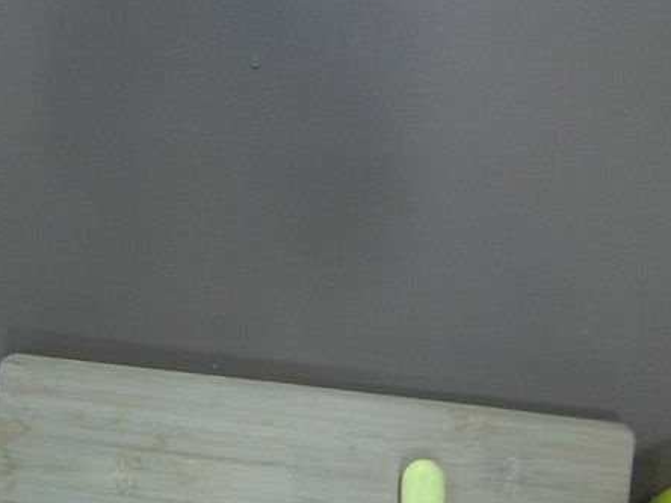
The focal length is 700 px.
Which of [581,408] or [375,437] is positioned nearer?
[375,437]

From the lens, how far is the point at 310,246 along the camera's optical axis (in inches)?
15.00

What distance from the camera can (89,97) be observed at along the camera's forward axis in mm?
369

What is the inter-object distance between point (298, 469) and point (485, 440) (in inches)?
3.88

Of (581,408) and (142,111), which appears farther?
(581,408)

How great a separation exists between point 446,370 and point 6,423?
0.768ft

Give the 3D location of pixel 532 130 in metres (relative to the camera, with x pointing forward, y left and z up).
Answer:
(0.388, -0.108, 0.066)

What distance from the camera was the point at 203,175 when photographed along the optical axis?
37.5cm

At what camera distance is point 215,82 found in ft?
1.23

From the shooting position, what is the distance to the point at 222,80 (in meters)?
0.37

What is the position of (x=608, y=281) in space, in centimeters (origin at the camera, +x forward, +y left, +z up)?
(39.4, -14.8, -1.6)

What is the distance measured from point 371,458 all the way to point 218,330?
104mm

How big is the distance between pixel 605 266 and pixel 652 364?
0.06 metres

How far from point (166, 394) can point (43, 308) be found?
0.08m

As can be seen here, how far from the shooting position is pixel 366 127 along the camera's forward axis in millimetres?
381

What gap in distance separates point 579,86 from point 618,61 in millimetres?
26

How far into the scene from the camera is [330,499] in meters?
0.37

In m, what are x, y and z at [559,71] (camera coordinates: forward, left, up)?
(0.388, -0.123, 0.099)

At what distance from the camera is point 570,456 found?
0.38 metres

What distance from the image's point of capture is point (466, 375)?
39.0 centimetres

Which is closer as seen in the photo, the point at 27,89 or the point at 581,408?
the point at 27,89
